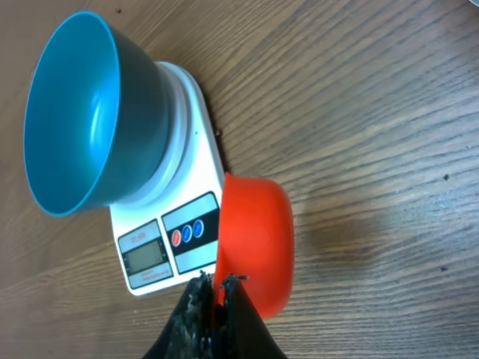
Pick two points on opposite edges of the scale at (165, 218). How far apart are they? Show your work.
Physical size ≈ 20.9 cm
Edge pixels: (157, 289), (179, 67)
Apparent size = sqrt((179 - 157)^2 + (289 - 67)^2) = 223 px
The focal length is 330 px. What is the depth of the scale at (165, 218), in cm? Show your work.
Depth = focal length * physical size / apparent size = 330 * 20.9 / 223 = 30.9 cm
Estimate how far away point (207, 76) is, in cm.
31.0
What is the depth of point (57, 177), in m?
0.314
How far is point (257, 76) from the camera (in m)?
0.272
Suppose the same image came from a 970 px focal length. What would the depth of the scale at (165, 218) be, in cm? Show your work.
Depth = focal length * physical size / apparent size = 970 * 20.9 / 223 = 90.9 cm
